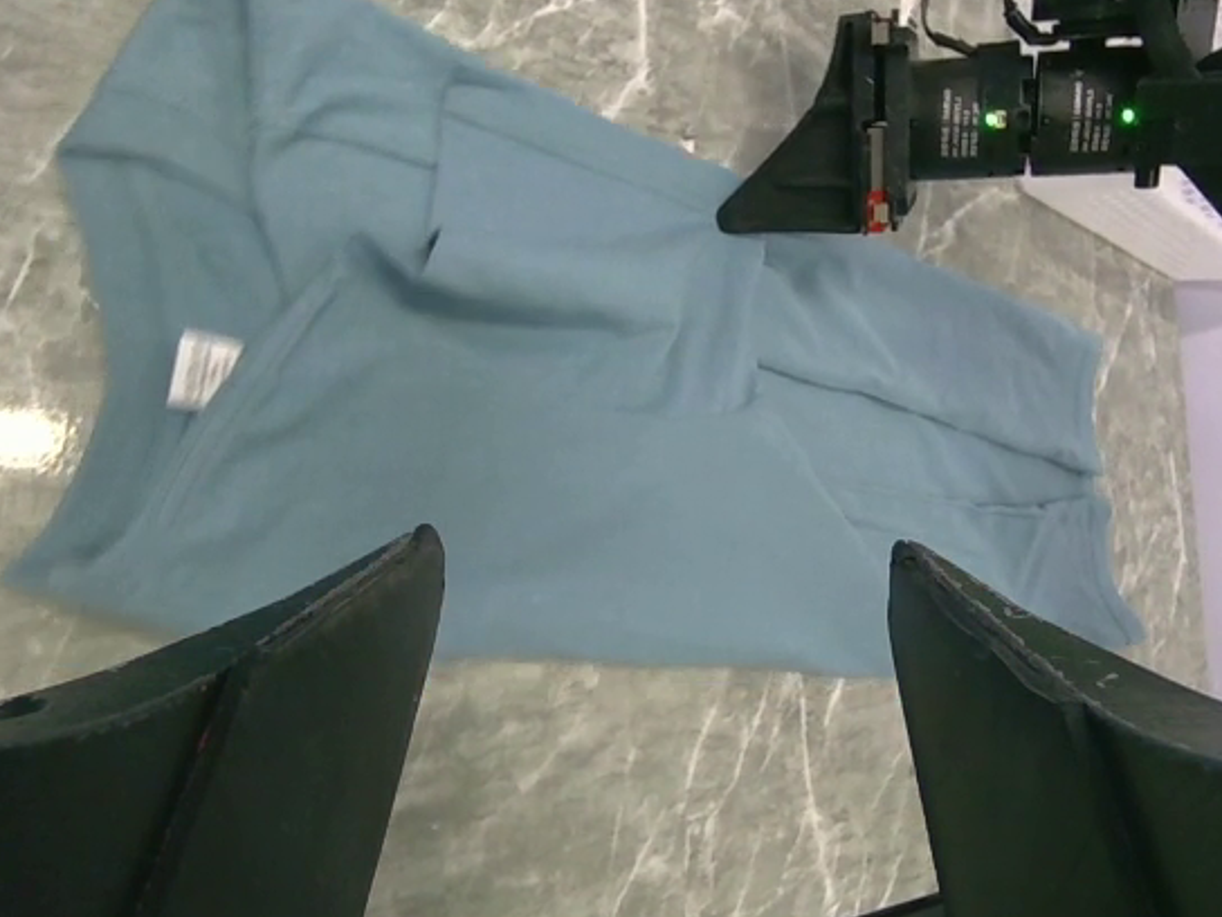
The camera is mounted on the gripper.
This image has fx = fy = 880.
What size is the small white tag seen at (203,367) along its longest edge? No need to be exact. About 1 inch
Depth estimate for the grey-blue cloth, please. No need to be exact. About 17 inches
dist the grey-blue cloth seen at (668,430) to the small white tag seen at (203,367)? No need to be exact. About 8 inches
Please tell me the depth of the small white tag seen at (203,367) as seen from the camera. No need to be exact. About 12 inches
